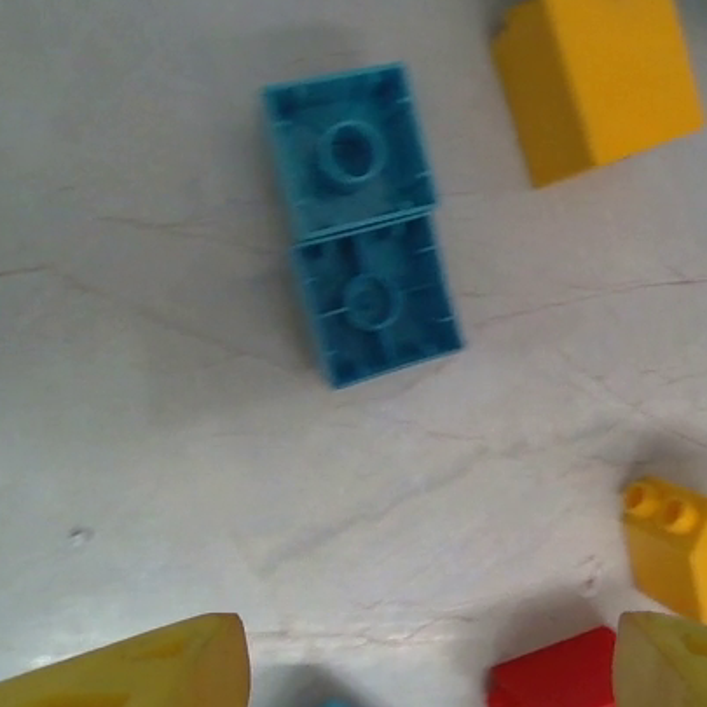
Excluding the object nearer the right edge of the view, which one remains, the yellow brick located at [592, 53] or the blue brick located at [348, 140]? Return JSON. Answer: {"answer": "the blue brick"}
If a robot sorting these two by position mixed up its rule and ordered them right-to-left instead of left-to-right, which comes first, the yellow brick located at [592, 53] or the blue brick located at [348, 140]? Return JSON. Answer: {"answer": "the yellow brick"}
